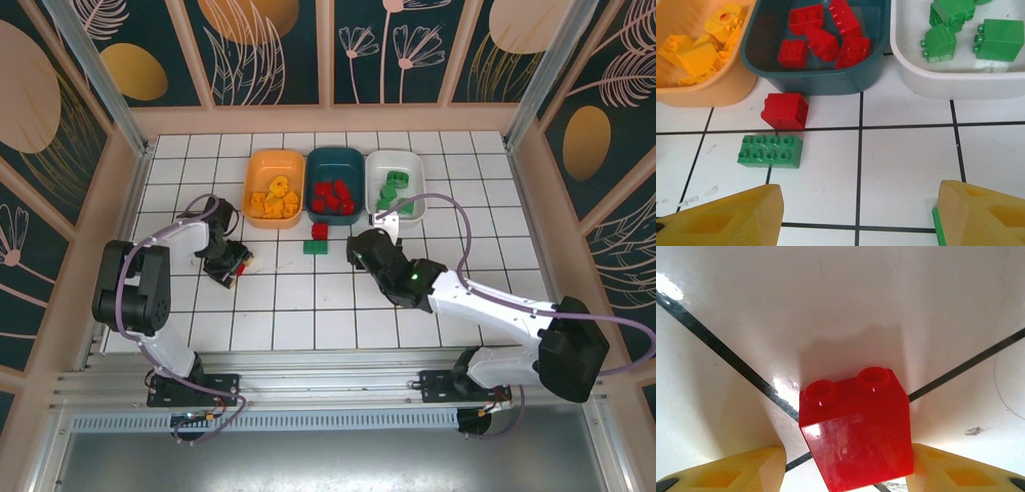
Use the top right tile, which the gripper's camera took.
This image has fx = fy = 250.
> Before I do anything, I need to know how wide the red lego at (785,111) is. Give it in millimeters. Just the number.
50
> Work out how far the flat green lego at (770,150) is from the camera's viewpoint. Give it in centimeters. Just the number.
26.0
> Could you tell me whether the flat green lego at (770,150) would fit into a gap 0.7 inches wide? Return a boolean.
False
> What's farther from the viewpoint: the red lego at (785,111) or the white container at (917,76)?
red lego
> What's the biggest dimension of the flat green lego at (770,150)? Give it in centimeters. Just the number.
6.6
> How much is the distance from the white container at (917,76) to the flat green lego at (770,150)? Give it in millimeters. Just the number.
165
